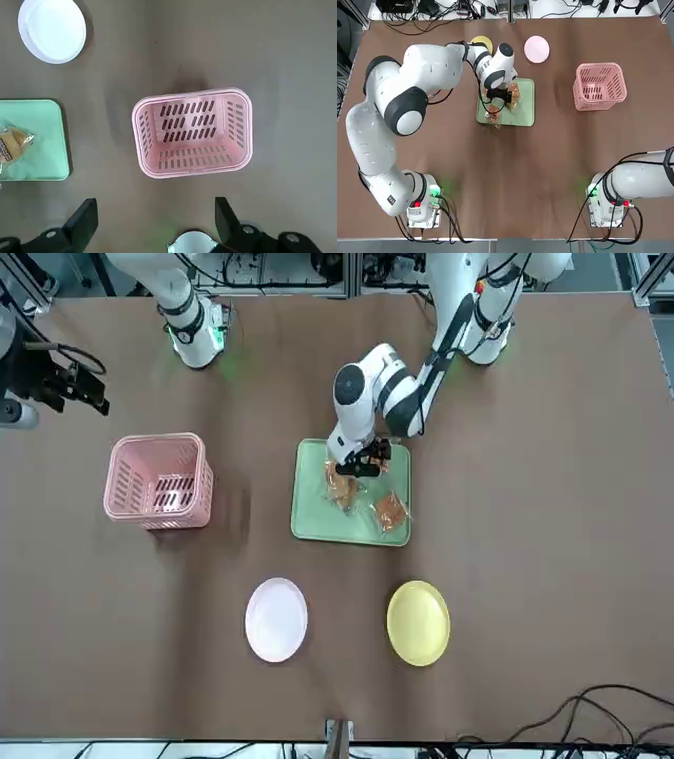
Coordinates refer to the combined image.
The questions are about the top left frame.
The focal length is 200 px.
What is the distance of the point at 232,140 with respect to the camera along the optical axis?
58.0cm

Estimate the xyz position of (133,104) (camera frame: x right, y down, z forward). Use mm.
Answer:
(-107, -70, 614)

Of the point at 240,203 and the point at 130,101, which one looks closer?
the point at 130,101

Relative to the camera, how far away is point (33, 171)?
2.204 feet

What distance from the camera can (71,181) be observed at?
681mm

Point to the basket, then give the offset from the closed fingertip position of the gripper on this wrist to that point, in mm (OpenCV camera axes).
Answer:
(192,131), offset (80, -40, 474)

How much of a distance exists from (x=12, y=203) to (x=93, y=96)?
489mm

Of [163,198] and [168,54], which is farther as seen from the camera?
[163,198]

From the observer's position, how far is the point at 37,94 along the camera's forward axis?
61.3cm

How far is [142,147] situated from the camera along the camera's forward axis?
495mm

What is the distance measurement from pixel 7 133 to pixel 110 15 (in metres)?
0.435

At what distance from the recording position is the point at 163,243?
0.733 meters

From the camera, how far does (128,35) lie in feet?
1.859

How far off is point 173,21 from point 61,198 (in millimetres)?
673

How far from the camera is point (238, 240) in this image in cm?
9.0

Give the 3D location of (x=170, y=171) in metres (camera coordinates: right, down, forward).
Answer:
(0.004, 0.109, 0.497)

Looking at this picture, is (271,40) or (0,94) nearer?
(271,40)

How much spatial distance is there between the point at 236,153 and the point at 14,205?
76.8 cm
